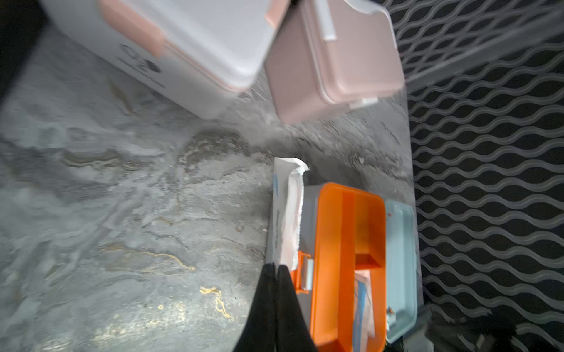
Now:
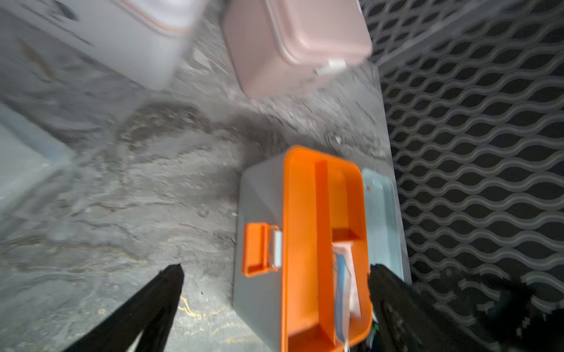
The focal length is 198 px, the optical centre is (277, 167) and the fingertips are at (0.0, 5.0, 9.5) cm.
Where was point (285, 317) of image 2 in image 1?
[312, 332]
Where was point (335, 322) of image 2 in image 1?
[353, 341]
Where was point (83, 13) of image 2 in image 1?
[166, 69]
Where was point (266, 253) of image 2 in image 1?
[298, 277]
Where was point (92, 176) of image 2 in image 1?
[157, 195]
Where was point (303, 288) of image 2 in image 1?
[326, 307]
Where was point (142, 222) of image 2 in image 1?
[192, 234]
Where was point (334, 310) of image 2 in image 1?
[353, 330]
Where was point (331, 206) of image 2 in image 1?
[355, 235]
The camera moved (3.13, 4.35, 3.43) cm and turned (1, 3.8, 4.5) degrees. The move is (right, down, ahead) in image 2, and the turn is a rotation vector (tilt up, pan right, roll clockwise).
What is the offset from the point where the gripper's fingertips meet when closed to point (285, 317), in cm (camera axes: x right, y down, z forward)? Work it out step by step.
Match in image 1: (312, 332)
Lens distortion: small
With the camera's turn undone = (312, 332) rotated by (-1, -3.8, -4.5) degrees = (312, 333)
Shift in x = 312 - 285 = 27 px
Pixels from centre = 312 - 277 = 35 px
Depth = (focal length × move right - pixels from centre × move ahead) / shift = (198 × 3.13 - 35 × 3.43) / 27 = (619.74 - 120.05) / 27 = 499.69 / 27 = 18.5 cm
Right of the camera ≈ 0.7 cm
Down from the camera ≈ 13.2 cm
From the fingertips = (right, down, depth) - fingertips = (0.7, 13.2, 18.5) - (0.0, 5.0, 9.5) = (0.7, 8.2, 9.0) cm
Between the fingers? no
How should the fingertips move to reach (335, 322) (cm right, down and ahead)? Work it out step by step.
Match in image 1: (353, 341)
Lens distortion: small, but non-square pixels can throw off triangulation
Estimated depth ≈ 23.7 cm
Right of the camera ≈ 7.0 cm
Down from the camera ≈ 17.6 cm
From the fingertips = (right, down, depth) - fingertips = (7.0, 17.6, 23.7) - (0.0, 5.0, 9.5) = (7.0, 12.6, 14.2) cm
Between the fingers? no
